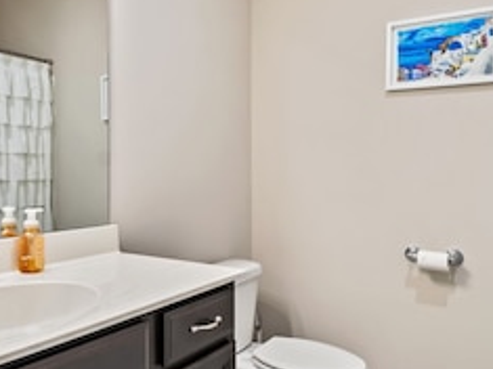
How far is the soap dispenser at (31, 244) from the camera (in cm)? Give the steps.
Edges: (31, 207), (31, 273)
Real size ≈ 19.1 cm
Apparent size = 273 - 207 = 66 px
Focal length ≈ 490 px
Depth = focal length × real size / apparent size = 490 × 19.1 / 66 = 141.8 cm
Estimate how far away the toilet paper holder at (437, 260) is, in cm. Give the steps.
Edges: (404, 256), (464, 260)
Real size ≈ 24.9 cm
Apparent size = √((464 - 404)² + (260 - 256)²) = 60 px
Depth = focal length × real size / apparent size = 490 × 24.9 / 60 = 203.3 cm
